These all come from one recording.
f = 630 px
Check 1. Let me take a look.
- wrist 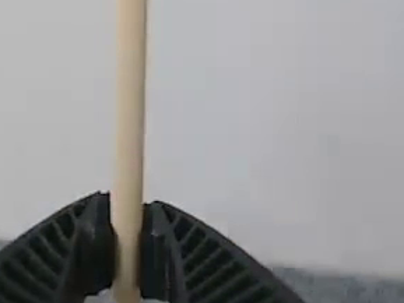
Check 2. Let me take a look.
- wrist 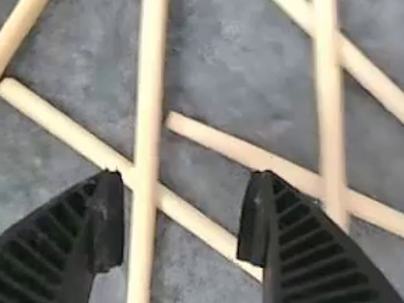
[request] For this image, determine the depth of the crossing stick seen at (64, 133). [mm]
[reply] about 156 mm
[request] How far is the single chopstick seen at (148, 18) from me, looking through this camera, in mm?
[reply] about 148 mm
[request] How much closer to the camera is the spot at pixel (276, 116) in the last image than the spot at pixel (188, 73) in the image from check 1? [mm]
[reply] 175 mm
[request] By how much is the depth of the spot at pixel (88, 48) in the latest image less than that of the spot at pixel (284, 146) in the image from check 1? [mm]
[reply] 210 mm
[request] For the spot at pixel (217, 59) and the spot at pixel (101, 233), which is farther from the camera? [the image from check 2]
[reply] the spot at pixel (217, 59)
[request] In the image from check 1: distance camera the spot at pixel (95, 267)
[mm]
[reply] about 116 mm
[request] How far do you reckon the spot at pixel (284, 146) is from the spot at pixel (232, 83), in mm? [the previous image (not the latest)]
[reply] about 52 mm
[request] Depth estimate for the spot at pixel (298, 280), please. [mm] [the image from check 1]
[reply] about 399 mm
